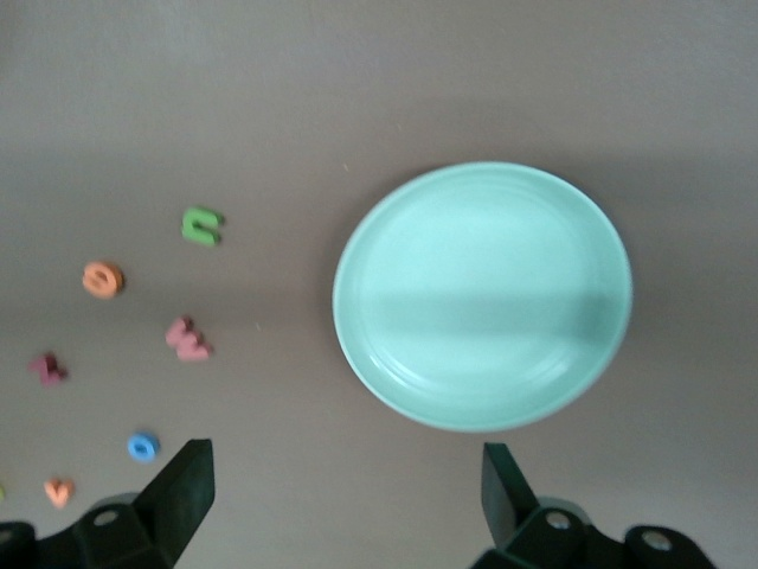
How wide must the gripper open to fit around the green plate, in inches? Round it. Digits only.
8

